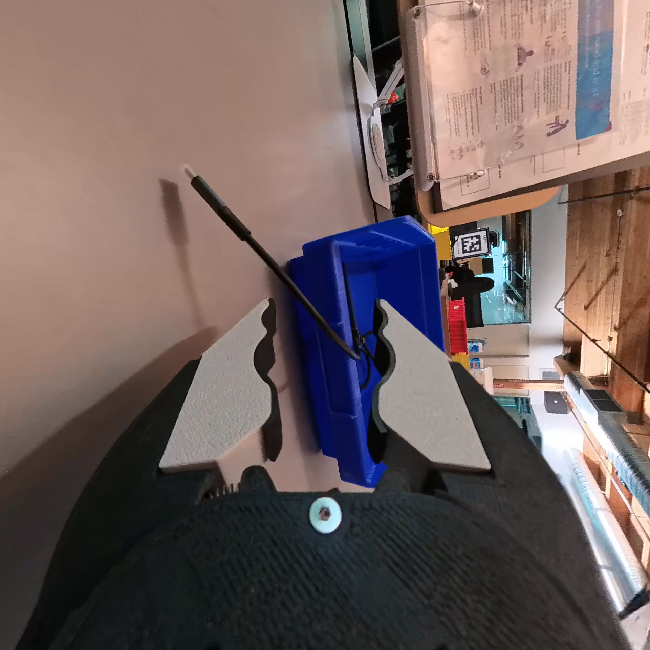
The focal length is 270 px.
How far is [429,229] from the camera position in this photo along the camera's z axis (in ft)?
5.285

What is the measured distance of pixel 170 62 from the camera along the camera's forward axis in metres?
0.146

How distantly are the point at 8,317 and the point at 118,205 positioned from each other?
0.060 metres

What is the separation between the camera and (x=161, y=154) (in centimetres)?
13.9

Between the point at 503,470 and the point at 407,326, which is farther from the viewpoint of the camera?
the point at 407,326

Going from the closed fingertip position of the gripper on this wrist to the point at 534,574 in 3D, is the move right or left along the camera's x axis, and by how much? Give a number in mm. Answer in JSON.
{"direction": "right", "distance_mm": 33}

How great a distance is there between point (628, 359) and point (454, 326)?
4.929 m

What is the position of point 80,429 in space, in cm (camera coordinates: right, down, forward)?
(-9.2, 3.9, 10.2)

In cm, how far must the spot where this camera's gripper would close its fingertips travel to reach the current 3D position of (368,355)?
25.1

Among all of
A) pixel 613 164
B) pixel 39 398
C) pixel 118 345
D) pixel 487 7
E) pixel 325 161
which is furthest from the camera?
pixel 613 164

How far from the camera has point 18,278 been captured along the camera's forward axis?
0.297 feet

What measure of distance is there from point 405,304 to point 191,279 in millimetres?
373

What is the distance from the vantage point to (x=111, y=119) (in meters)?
0.119

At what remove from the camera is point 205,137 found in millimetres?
165

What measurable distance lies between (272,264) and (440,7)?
46.3cm

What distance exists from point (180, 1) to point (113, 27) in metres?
0.062

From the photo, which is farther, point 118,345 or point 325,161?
point 325,161

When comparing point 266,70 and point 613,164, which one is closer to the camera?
point 266,70

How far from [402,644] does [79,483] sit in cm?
12.1

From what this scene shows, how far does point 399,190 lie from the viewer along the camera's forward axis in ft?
5.459

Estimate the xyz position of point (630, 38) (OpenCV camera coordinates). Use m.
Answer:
(0.439, -0.412, 0.392)

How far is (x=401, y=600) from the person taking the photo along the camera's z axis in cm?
4.0

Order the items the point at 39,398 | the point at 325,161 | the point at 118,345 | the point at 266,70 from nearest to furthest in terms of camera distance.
the point at 39,398
the point at 118,345
the point at 266,70
the point at 325,161

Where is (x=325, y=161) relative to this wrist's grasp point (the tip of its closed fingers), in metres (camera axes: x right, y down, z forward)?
(0.001, -0.178, 0.169)

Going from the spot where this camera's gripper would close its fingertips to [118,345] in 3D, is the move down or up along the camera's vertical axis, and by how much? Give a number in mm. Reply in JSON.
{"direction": "down", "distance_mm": 23}

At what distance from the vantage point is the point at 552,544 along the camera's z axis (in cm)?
4.9

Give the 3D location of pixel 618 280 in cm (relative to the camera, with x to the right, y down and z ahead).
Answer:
(461.7, -69.4, 428.7)
